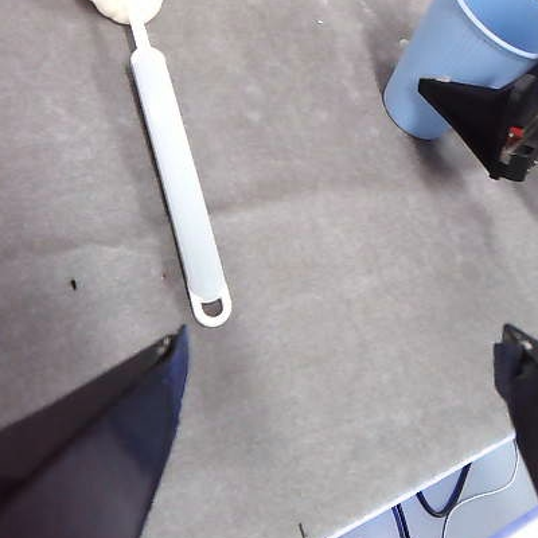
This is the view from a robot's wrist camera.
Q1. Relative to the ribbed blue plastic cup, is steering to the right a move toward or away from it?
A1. toward

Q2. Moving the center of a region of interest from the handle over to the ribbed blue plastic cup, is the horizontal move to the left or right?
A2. right

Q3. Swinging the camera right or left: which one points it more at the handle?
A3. left

